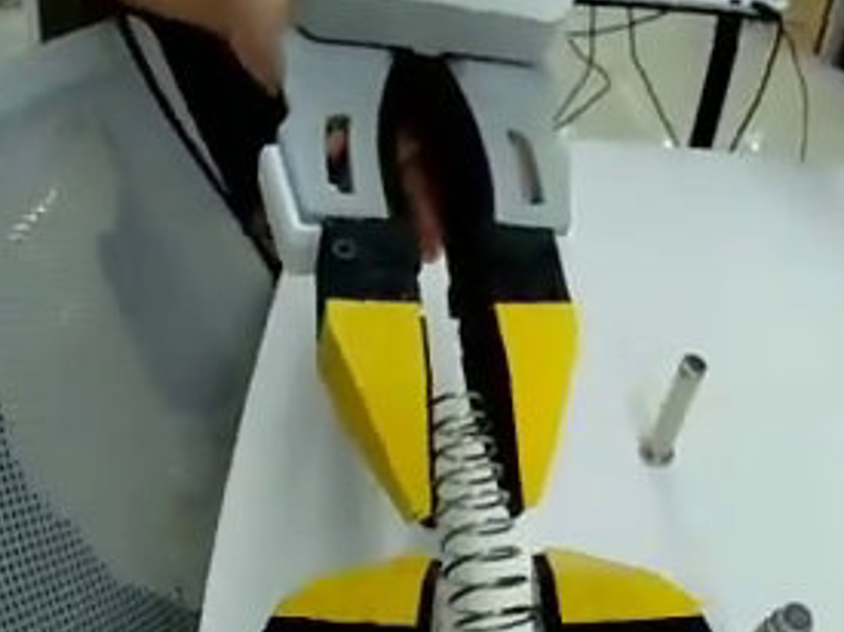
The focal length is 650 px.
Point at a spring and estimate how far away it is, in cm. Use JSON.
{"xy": [483, 559], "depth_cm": 11.9}
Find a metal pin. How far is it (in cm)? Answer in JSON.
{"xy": [661, 446], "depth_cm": 27.6}
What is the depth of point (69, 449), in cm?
20.6
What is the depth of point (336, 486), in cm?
25.8
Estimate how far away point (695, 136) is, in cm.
85.7
